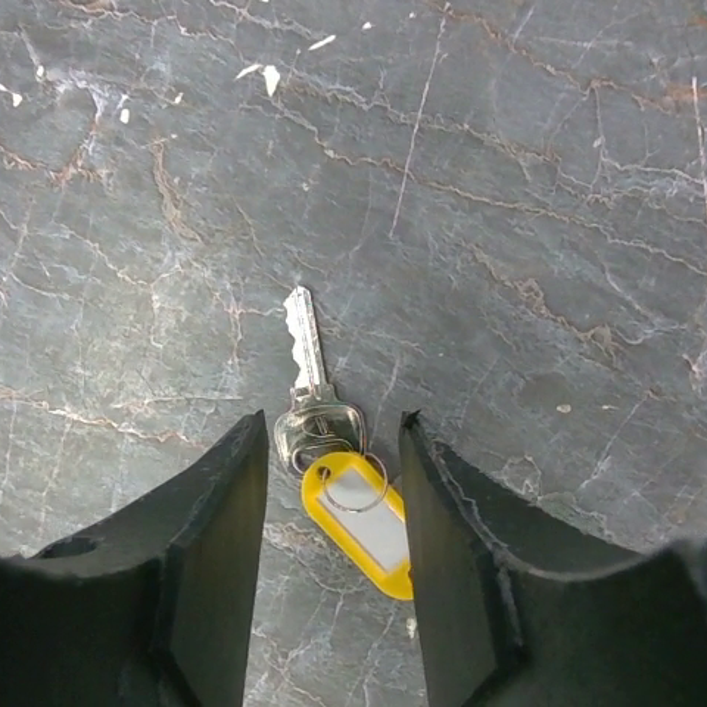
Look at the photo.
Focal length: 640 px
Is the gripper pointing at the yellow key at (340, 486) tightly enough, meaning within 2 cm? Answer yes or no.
No.
